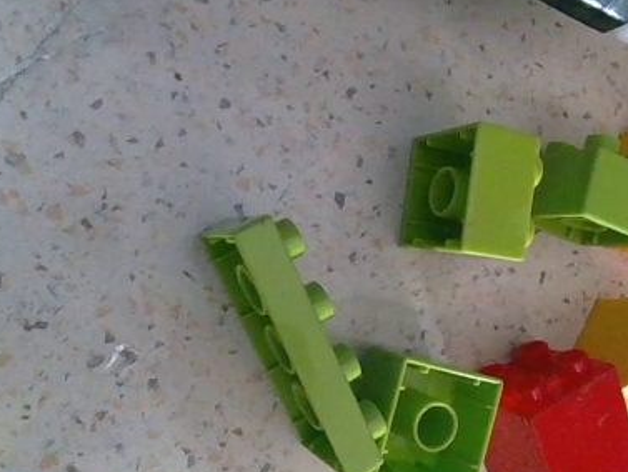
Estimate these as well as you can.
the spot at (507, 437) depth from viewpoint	176 mm
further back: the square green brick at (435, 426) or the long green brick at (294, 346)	the square green brick
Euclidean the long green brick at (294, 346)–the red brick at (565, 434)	81 mm
